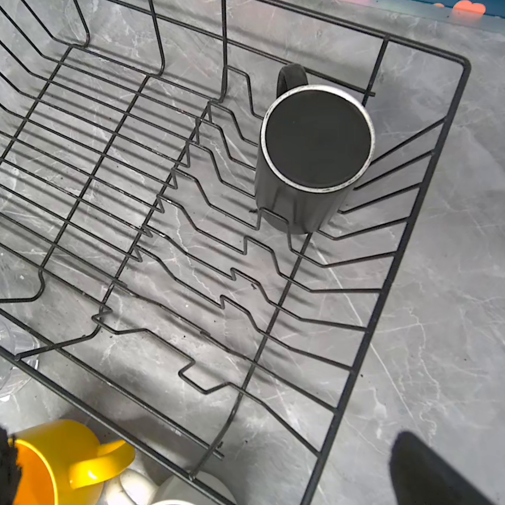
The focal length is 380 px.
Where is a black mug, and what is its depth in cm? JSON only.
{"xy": [316, 149], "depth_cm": 26.7}
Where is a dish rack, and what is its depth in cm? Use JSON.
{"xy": [46, 161], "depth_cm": 44.0}
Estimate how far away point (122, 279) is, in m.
0.391
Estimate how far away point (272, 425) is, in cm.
33.7
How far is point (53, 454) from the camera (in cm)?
27.1
